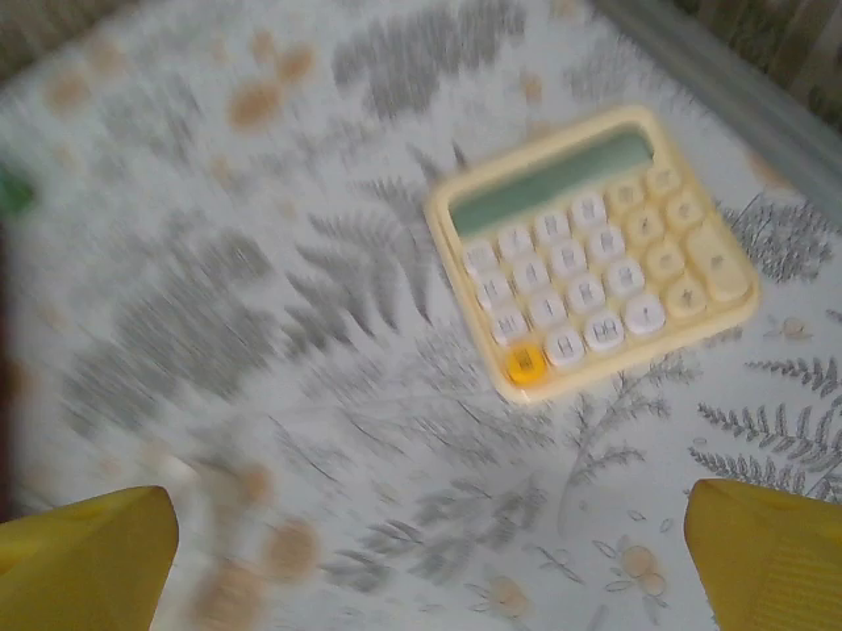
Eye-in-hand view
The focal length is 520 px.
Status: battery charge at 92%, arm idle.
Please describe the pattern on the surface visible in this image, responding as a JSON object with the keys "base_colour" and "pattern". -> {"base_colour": "white", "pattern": "botanical, with grey ferns and leaves and some orange accents"}
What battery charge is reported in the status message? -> 92%
distance camera the cream calculator at pixel (592, 251) -> 23.6 centimetres
gripper to the cream calculator at pixel (592, 251): go left or go right? -> right
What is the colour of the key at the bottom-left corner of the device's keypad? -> The key at the bottom-left corner is orange.
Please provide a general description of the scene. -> A calculator with round buttons rests on a pale surface printed with ferns, leaves and flowers. Two yellow gripper fingers are visible at the lower left and lower right edges, and parts of the image are blurred.
